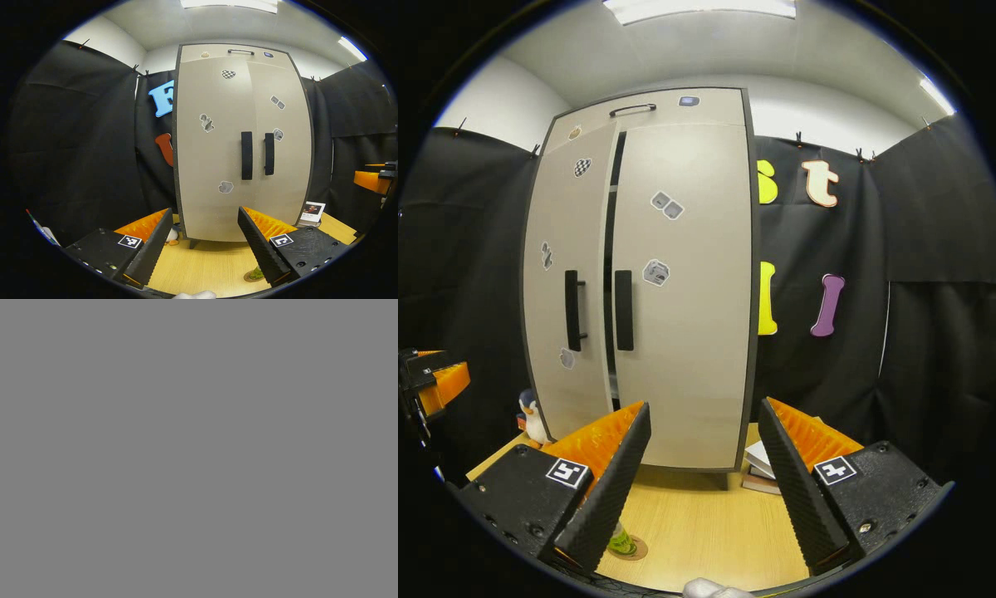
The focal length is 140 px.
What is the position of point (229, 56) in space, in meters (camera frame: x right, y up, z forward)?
(0.110, 0.409, 0.389)

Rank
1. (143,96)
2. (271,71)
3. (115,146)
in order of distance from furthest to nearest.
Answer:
1. (143,96)
2. (115,146)
3. (271,71)

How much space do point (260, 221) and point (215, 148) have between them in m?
0.306

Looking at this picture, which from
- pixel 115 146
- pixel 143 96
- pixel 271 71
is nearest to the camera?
pixel 271 71

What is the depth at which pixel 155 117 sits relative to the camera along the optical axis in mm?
1054

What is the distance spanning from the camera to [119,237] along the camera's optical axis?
0.063 metres

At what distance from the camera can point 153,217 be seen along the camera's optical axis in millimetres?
119

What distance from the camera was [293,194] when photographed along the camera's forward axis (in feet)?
1.239

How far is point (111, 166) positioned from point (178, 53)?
83.5 cm

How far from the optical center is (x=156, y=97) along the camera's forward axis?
1029 mm

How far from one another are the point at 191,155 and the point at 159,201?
94.7cm

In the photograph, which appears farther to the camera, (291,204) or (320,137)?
(320,137)

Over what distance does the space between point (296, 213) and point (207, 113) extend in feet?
1.881

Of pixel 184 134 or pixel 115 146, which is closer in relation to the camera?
pixel 184 134

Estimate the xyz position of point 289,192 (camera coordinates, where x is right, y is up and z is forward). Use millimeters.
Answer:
(320, -174, 377)

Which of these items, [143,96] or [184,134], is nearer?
[184,134]

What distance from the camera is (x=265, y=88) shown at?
1.195ft

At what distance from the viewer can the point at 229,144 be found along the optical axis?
389mm

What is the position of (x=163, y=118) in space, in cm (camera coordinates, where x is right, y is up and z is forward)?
(-29.3, 28.7, 105.0)

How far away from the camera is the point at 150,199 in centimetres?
110.7

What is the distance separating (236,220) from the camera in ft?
1.335

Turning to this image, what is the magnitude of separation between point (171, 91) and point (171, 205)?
3.720ft

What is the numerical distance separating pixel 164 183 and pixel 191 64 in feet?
3.340
